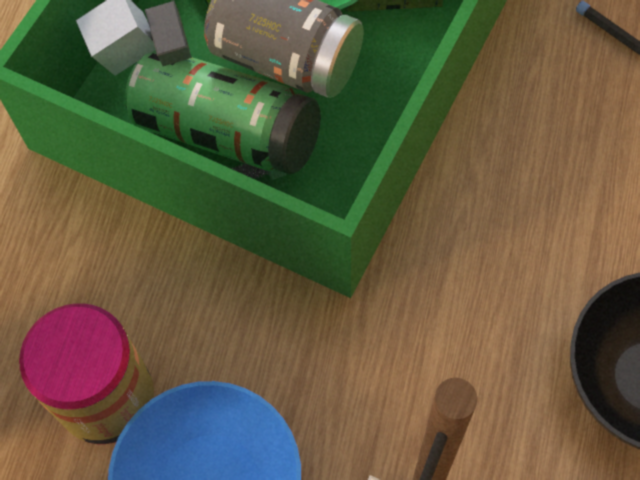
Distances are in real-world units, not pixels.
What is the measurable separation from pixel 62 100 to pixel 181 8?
208mm

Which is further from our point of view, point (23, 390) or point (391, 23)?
point (391, 23)

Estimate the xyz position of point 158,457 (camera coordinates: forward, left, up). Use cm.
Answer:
(80.9, 11.8, -15.9)

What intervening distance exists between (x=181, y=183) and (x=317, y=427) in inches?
8.17

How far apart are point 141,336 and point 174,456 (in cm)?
9.9

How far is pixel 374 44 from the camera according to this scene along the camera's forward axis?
0.951 metres

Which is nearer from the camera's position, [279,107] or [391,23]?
[279,107]

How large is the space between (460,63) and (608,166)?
150 mm

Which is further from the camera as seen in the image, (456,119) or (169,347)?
(456,119)

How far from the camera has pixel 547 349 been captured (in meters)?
0.843

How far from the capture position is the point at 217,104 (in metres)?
0.835

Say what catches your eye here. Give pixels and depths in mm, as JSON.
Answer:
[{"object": "block", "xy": [168, 33], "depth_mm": 842}]

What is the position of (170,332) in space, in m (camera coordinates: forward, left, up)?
(0.856, 0.116, -0.072)

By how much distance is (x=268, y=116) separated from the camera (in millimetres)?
821

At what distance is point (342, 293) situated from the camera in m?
0.862

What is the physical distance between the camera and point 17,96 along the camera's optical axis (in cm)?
82.5

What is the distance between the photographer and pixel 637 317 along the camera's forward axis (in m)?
0.840

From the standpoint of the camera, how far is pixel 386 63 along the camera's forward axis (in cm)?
94.4
